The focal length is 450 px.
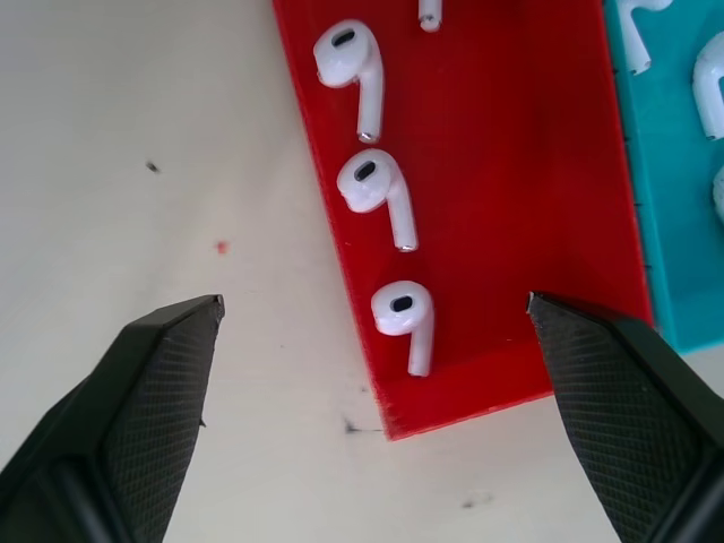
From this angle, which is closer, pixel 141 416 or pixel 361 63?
pixel 141 416

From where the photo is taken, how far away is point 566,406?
89mm

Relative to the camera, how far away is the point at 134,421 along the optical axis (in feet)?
0.206

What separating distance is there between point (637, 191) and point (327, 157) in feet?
0.287

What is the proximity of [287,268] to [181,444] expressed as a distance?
0.241 ft

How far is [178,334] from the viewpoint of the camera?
78 mm

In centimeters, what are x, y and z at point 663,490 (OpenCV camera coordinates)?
(4.4, 3.1, 6.3)

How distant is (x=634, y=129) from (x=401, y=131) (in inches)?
2.51

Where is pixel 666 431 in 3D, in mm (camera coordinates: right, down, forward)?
(43, 23, 61)

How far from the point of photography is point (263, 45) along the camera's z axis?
0.138m

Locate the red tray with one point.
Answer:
(499, 171)

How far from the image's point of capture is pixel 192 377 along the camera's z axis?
0.279 ft

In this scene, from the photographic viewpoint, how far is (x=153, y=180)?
0.142 metres

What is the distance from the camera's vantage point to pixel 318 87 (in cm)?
13.7

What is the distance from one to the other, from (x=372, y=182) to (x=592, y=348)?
0.069m

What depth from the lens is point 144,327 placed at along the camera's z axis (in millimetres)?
75

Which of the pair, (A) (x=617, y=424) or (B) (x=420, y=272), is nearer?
(A) (x=617, y=424)
